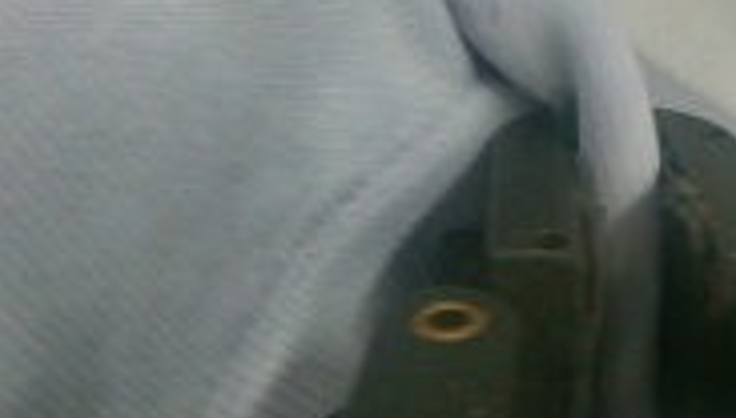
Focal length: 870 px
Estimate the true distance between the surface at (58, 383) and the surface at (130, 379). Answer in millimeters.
Roughly 7 mm
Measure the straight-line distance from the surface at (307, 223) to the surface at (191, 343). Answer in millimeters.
Roughly 18 mm
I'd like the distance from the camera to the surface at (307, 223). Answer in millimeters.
Roughly 103 mm
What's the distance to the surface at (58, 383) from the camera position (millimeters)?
Roughly 97 mm
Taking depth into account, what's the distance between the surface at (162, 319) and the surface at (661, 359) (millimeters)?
Roughly 53 mm
